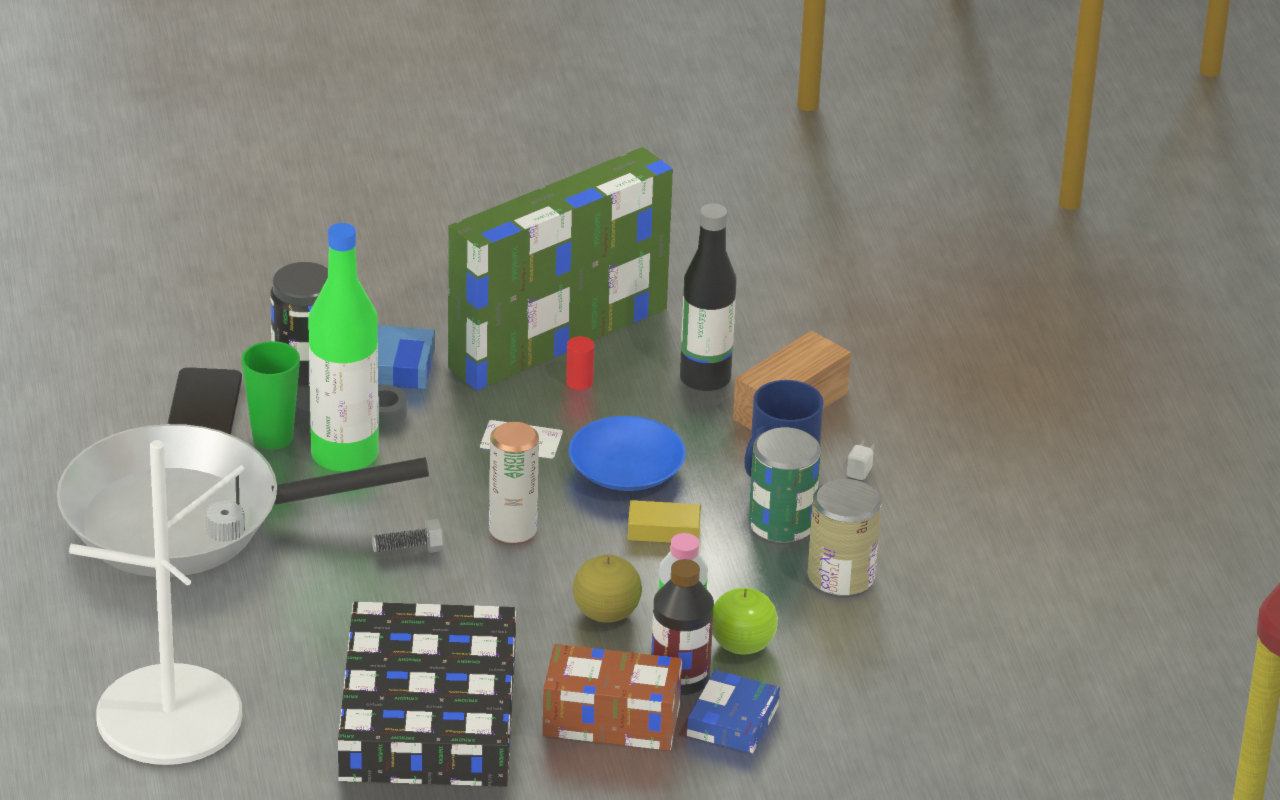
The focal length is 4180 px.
Give me the depth of the box @ (x=733, y=711). Measure in cm. A rough figure will do. Say it as you would aloud.

Four hundred thirty-four centimetres.

What's the z-distance of the bottle @ (x=685, y=624) from the camera? Measure in cm. A rough figure will do. Say it as you would aloud.

Four hundred thirty-four centimetres.

the spot at (x=170, y=611) or the spot at (x=949, y=181) nearer to camera

The spot at (x=170, y=611).

I'd like the distance from the camera to the can @ (x=513, y=482). Measure in cm. A rough figure will do. Say it as you would aloud.

Four hundred fifty-four centimetres.

Out of the spot at (x=1053, y=240) and the gear @ (x=225, y=521), which one is the farther away?

The spot at (x=1053, y=240).

the depth at the spot at (x=638, y=468)? Measure in cm. A rough figure will do. Say it as you would aloud.

Four hundred seventy-one centimetres.

Work out how far the spot at (x=806, y=510) is from the camera's viewpoint. Measure in cm. A rough figure will do. Say it as you would aloud.

Four hundred fifty-nine centimetres.

